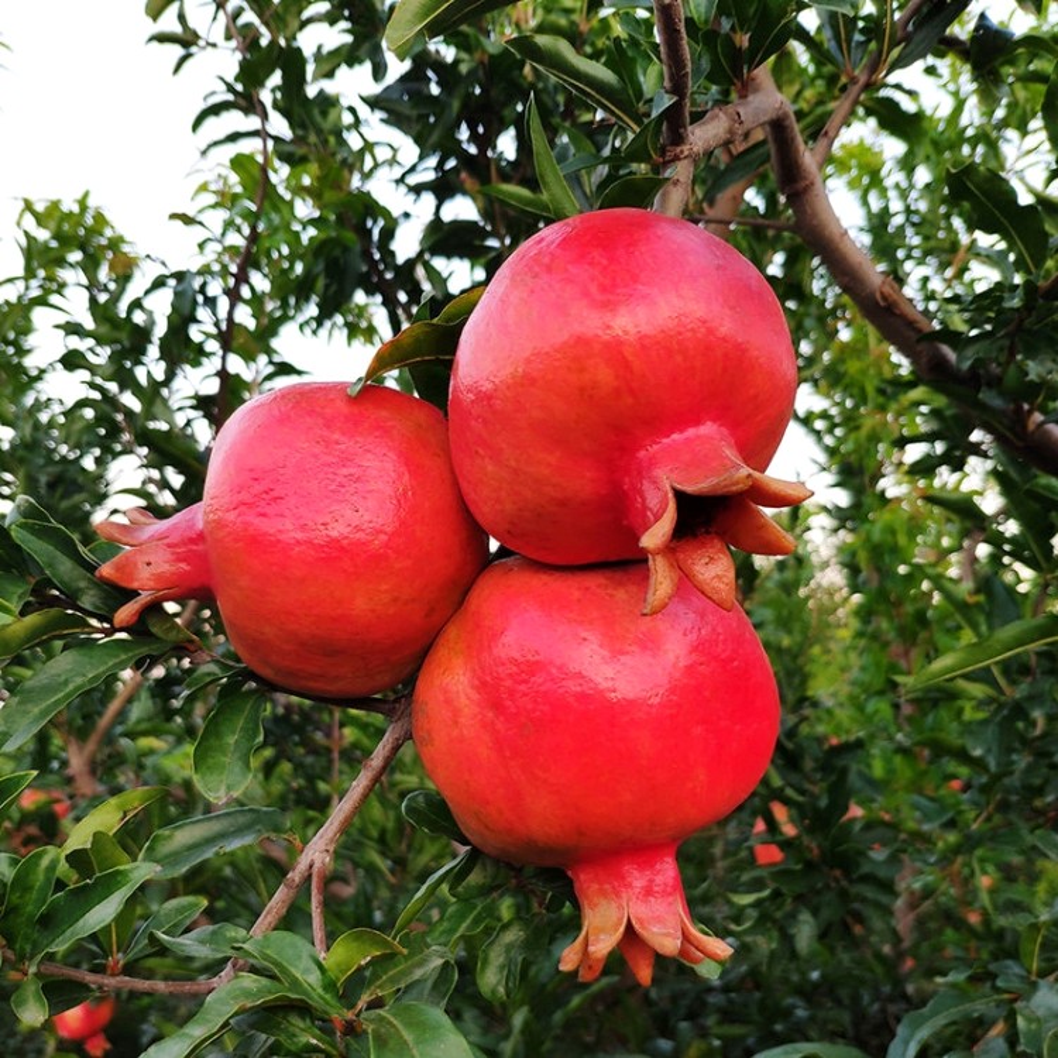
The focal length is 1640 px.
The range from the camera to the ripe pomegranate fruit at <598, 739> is 0.410 m.
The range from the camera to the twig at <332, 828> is 0.445 m.
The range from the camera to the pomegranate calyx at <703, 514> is 0.401 m.
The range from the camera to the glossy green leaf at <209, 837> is 0.497 m.
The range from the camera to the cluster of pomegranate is 0.429 m.
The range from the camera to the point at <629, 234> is 0.409 m.
